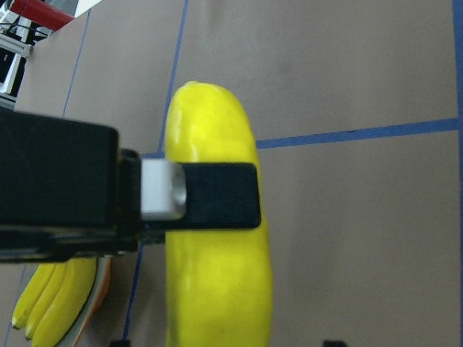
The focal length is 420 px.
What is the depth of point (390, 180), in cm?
35.7
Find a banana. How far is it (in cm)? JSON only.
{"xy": [62, 312], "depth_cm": 56.4}
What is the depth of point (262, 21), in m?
0.54
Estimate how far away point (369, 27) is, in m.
0.42
